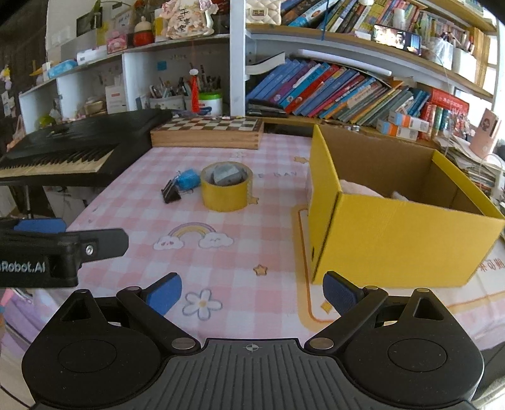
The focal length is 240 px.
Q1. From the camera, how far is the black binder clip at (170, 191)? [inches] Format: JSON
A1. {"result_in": 14.3}

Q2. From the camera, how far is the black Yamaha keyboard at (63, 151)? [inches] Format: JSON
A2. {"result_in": 21.4}

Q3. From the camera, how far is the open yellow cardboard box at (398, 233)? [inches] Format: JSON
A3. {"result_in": 7.3}

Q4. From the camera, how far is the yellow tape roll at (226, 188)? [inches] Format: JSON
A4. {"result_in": 12.9}

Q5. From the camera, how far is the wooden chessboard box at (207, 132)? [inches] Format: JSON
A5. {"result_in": 21.0}

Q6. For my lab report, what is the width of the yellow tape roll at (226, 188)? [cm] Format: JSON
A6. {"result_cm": 7.4}

